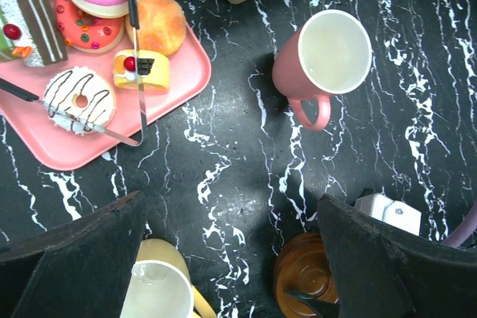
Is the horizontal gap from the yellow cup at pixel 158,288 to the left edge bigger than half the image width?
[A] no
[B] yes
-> [A] no
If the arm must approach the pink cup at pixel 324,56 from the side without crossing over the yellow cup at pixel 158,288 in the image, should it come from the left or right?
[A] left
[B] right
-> [B] right
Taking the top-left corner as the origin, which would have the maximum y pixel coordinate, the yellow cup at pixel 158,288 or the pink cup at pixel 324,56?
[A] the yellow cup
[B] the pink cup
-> [A] the yellow cup
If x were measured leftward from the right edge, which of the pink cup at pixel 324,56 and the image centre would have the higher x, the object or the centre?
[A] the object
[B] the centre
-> [B] the centre
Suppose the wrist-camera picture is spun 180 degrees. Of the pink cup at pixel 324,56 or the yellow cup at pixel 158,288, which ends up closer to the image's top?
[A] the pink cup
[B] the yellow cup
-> [B] the yellow cup
